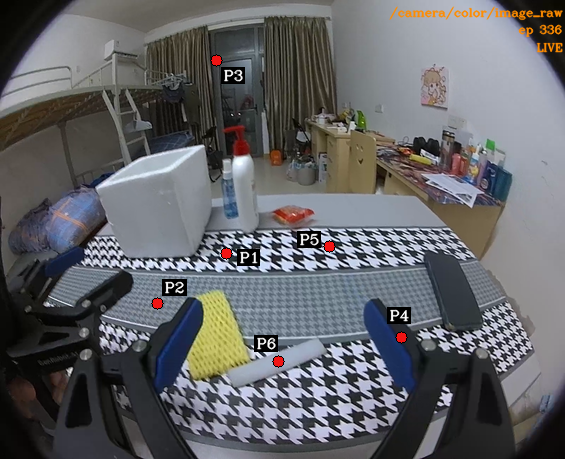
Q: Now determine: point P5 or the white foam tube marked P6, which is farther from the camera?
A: point P5
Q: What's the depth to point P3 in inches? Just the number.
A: 106.8
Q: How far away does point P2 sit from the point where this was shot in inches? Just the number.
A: 10.8
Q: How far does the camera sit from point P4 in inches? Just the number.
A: 2.9
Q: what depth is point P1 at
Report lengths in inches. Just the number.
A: 14.6
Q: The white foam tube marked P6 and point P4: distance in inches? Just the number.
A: 6.4
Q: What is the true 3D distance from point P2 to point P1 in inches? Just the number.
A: 5.8
